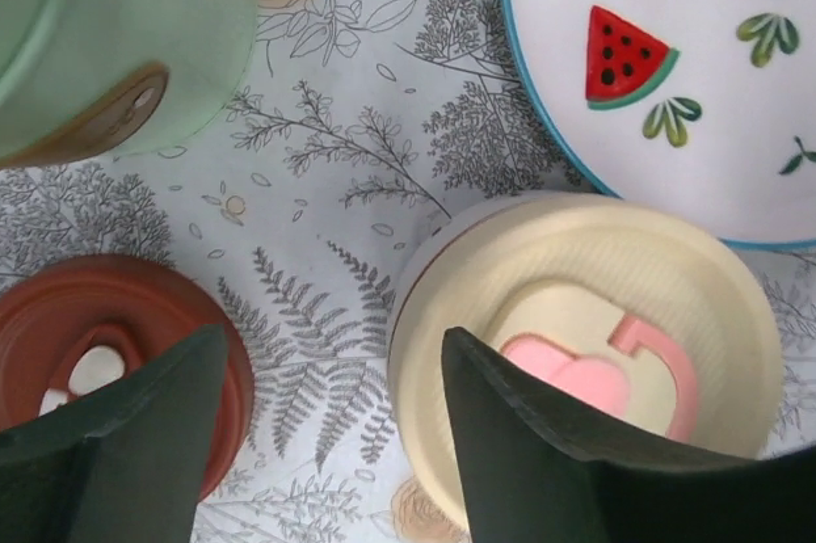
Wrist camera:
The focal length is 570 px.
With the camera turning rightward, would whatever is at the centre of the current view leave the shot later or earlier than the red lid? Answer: Later
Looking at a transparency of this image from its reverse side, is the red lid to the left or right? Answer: Right
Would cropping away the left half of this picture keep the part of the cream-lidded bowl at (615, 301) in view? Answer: Yes
